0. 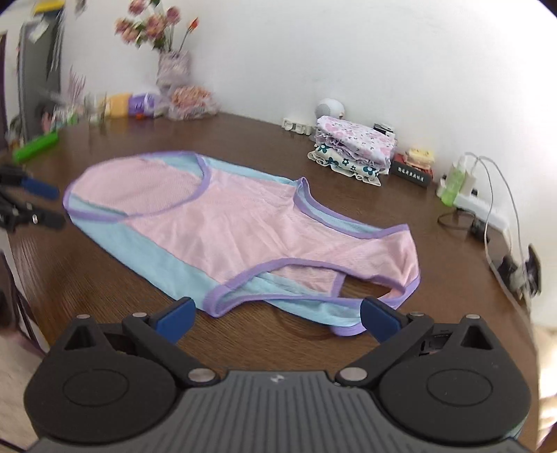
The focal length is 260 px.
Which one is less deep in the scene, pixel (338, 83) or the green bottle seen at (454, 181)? green bottle seen at (454, 181)
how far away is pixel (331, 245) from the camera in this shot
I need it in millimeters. 326
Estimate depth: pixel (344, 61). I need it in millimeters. 611
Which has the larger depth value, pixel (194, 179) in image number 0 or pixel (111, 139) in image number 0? pixel (111, 139) in image number 0
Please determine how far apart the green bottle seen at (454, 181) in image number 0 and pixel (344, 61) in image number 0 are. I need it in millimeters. 447
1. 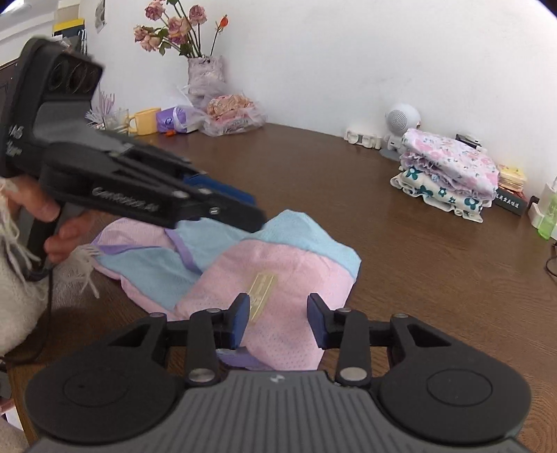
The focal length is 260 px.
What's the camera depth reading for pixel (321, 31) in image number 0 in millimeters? 590
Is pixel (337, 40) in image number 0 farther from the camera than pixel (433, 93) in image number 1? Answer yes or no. yes
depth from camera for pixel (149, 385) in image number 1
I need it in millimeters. 48
